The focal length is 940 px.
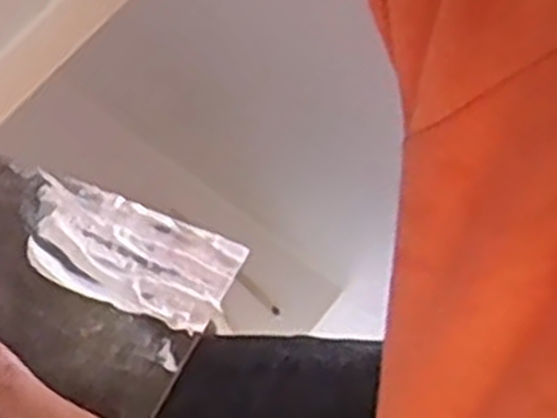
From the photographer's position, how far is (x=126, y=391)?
34.4cm

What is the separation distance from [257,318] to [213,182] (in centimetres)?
16.3

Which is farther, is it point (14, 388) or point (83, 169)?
point (83, 169)

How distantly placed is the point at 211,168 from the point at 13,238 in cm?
72.9

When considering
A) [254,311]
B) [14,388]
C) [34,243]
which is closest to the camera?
[14,388]

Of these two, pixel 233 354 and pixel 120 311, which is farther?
pixel 233 354

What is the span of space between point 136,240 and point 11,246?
1.85 inches

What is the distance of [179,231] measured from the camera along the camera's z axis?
0.364 metres

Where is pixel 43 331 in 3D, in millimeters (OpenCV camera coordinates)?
(-85, 45, 340)

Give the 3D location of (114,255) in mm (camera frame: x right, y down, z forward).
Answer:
(-62, 18, 354)

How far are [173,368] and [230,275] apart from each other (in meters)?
0.042

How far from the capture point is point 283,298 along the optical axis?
1.085 m

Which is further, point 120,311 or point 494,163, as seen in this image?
point 120,311

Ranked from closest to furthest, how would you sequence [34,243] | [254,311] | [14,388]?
[14,388] < [34,243] < [254,311]

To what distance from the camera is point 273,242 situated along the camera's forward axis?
1.094 metres

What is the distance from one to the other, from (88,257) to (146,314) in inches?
1.21

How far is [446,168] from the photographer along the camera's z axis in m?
0.228

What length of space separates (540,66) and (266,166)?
871 mm

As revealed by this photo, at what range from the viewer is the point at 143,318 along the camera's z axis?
1.156ft

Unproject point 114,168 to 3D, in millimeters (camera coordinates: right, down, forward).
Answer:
(-191, -47, 1087)

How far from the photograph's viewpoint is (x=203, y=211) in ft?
3.586

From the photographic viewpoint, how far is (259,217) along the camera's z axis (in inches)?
42.81

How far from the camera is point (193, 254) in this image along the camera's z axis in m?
0.364
